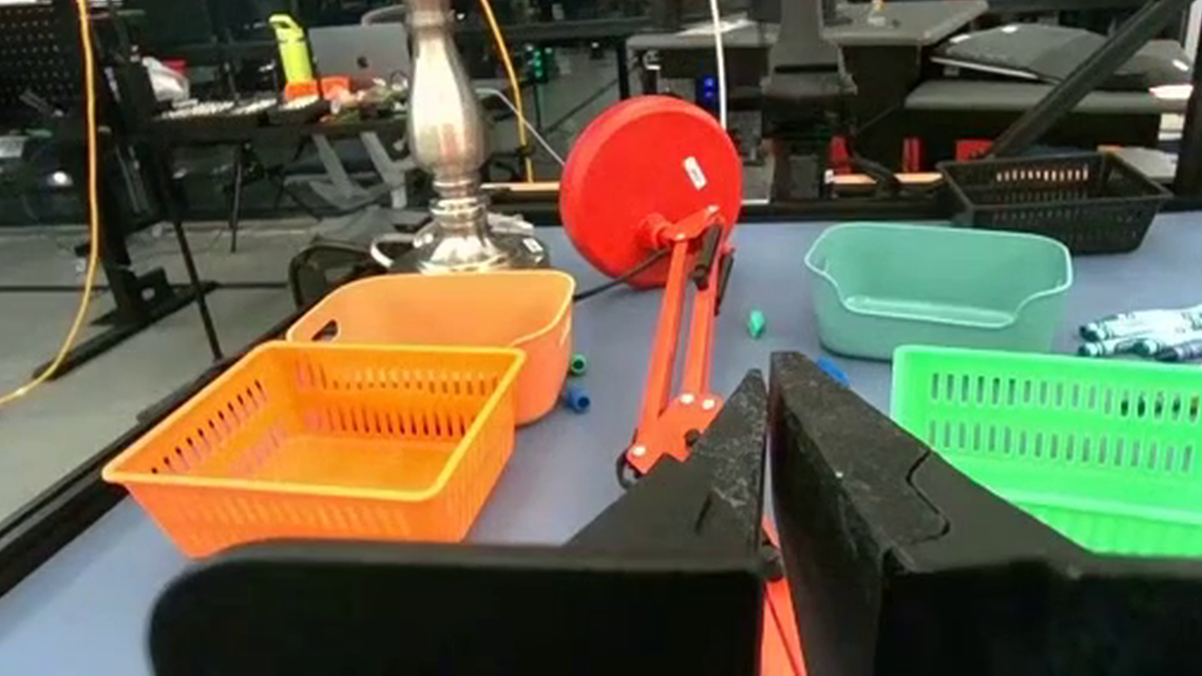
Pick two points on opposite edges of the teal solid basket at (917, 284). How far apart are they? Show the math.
Actual size ≈ 14.0 cm
Edge pixels: (812, 291), (1065, 291)
Size in pixels = 1065 − 812 = 253 px
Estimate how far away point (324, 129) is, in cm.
206.9
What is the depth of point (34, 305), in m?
3.014
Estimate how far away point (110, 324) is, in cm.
281.0
